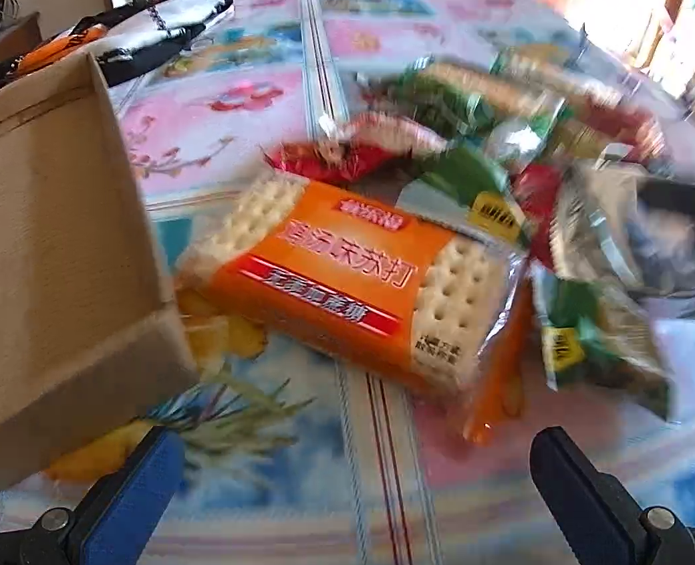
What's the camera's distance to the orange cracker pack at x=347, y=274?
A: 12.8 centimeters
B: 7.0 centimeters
A
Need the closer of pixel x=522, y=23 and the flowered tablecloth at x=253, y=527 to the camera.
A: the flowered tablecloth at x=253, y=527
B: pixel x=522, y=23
A
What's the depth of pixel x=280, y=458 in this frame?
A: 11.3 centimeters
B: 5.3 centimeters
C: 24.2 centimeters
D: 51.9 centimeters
A
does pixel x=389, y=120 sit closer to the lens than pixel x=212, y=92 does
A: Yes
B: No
A
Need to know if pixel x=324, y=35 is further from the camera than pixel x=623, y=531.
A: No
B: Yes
B
